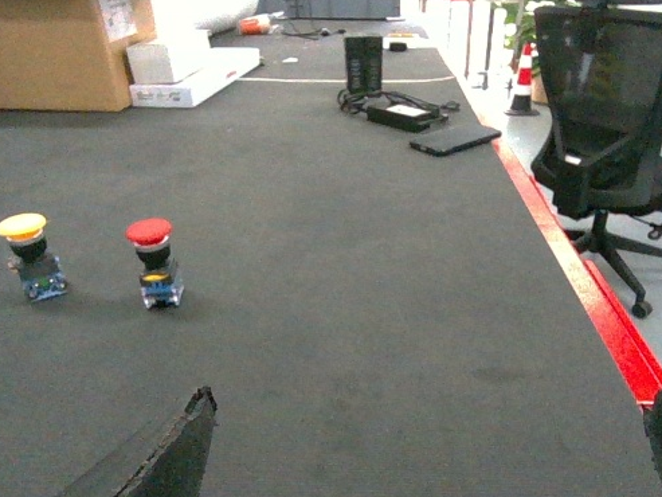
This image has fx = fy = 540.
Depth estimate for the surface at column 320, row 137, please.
102.1 cm
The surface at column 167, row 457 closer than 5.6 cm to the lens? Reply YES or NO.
NO
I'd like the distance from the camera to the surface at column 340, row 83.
142.9 cm
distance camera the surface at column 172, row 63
120.2 cm
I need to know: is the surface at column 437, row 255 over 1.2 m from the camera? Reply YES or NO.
NO
